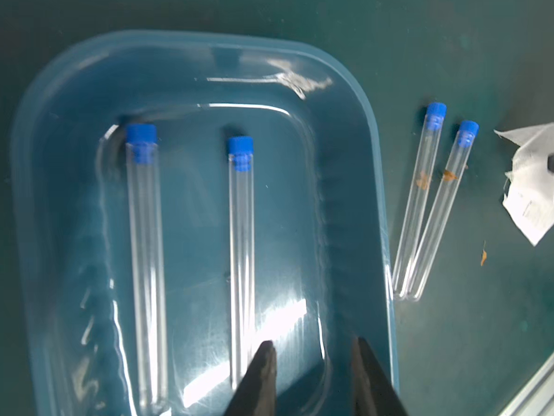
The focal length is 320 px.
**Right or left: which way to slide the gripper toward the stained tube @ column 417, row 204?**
right

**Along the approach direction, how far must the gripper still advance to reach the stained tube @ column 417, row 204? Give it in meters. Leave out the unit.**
0.17

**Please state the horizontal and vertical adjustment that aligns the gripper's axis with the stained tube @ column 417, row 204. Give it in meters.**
right: 0.09; down: 0.05

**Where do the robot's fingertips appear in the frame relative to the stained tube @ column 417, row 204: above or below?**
below

